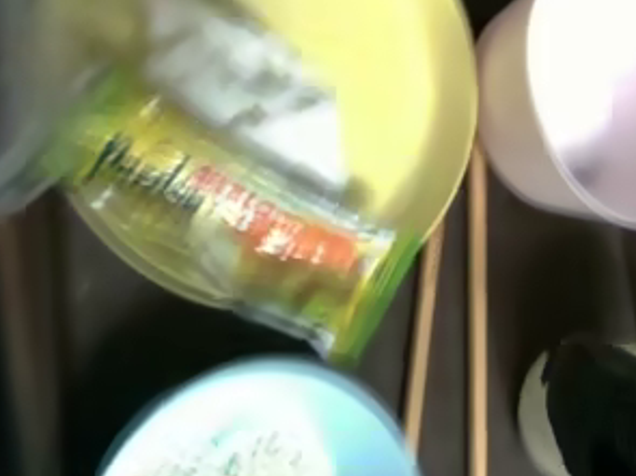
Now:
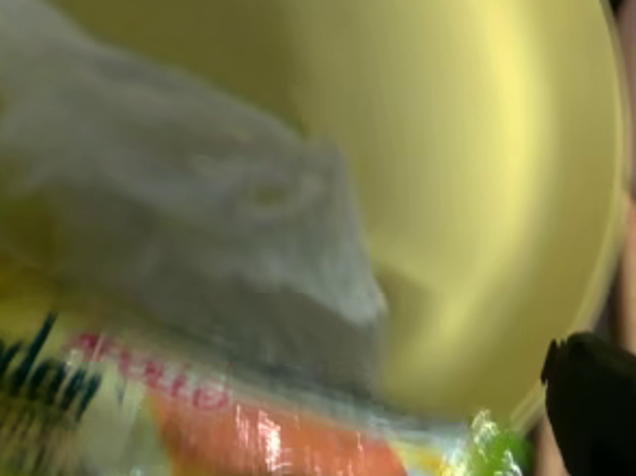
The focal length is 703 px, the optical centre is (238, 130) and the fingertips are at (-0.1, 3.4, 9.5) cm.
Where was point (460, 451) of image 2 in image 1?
[385, 247]
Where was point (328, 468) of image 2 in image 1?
[318, 255]
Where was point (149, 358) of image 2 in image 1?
[232, 189]
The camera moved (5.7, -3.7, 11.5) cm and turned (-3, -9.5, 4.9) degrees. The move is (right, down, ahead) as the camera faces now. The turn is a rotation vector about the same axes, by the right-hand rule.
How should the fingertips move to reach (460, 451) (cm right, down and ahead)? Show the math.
In image 1: (385, 247)
Lens distortion: small
With the camera's turn undone = (385, 247) rotated by (3, 9.5, -4.9) degrees = (519, 196)
Shift in y = 196 - 451 = -255 px
Pixels from centre = 196 - 130 = 66 px
Depth = (focal length × move down - pixels from centre × move ahead) / shift = (703 × (-3.7) - 66 × 11.5) / (-255) = (-2601.1 - 759) / (-255) = -3360.1 / (-255) = 13.2 cm
Right of the camera = (x - centre x) × depth / focal length = (460 - 238) × 13.2 / 703 = 4.2 cm
Down from the camera = (y - centre y) × depth / focal length = (451 - 130) × 13.2 / 703 = 6.0 cm
Offset = (right, down, depth) - fingertips = (4.2, 6.0, 13.2) - (-0.1, 3.4, 9.5) = (4.3, 2.6, 3.7) cm
Between the fingers? no
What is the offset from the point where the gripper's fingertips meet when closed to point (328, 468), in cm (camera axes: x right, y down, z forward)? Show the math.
In image 1: (318, 255)
Lens distortion: small
With the camera's turn undone = (318, 255) rotated by (3, 9.5, -4.9) degrees = (448, 208)
Shift in y = 208 - 468 = -260 px
Pixels from centre = 208 - 130 = 78 px
Depth = (focal length × move down - pixels from centre × move ahead) / shift = (703 × (-3.7) - 78 × 11.5) / (-260) = (-2601.1 - 897) / (-260) = -3498.1 / (-260) = 13.5 cm
Right of the camera = (x - centre x) × depth / focal length = (328 - 238) × 13.5 / 703 = 1.7 cm
Down from the camera = (y - centre y) × depth / focal length = (468 - 130) × 13.5 / 703 = 6.5 cm
Offset = (right, down, depth) - fingertips = (1.7, 6.5, 13.5) - (-0.1, 3.4, 9.5) = (1.8, 3.1, 4.0) cm
Between the fingers? no
